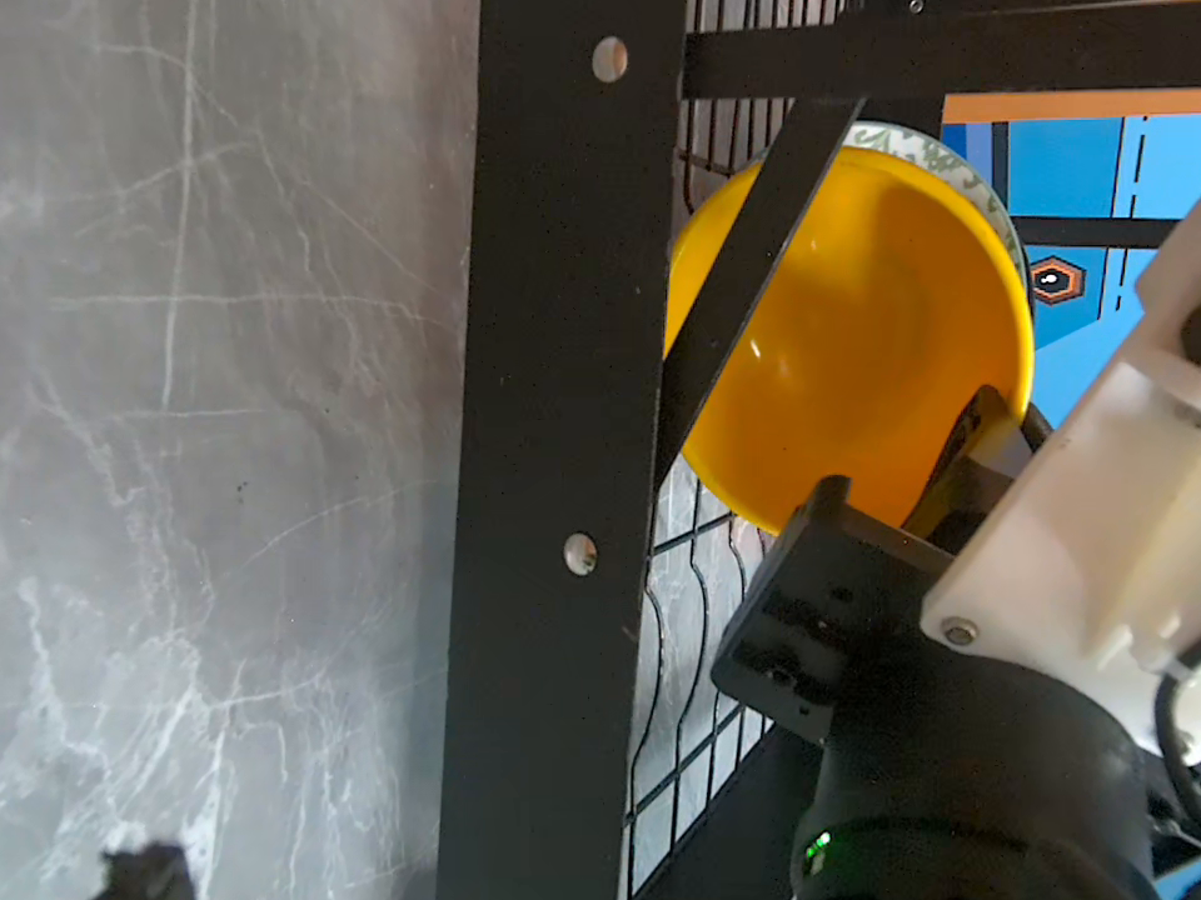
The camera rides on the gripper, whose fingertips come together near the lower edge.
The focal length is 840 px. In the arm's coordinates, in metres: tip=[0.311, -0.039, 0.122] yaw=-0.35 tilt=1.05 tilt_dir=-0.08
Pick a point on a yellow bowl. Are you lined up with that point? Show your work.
Yellow bowl: at (895, 310)
Where the gripper would land, going straight down: (57, 645)
Offset right in the image ~ 0.195 m
Offset up in the image ~ 0.041 m
Image right, in the arm's axes = (cos(yaw), sin(yaw)) = (cos(-0.35), sin(-0.35)) = (0.939, -0.343)
Image up, in the arm's axes = (-sin(yaw), cos(yaw)) = (0.343, 0.939)
Move = offset right * image right + offset up * image up = 0.195 * (0.939, -0.343) + 0.041 * (0.343, 0.939) = (0.197, -0.028) m
Target = tip + move = (0.311, -0.039) + (0.197, -0.028) = (0.508, -0.067) m
Distance to move = sqrt(0.197**2 + (-0.028)**2) = 0.199 m
Lined up (within 0.02 m)? 0.199 >= 0.02, so no
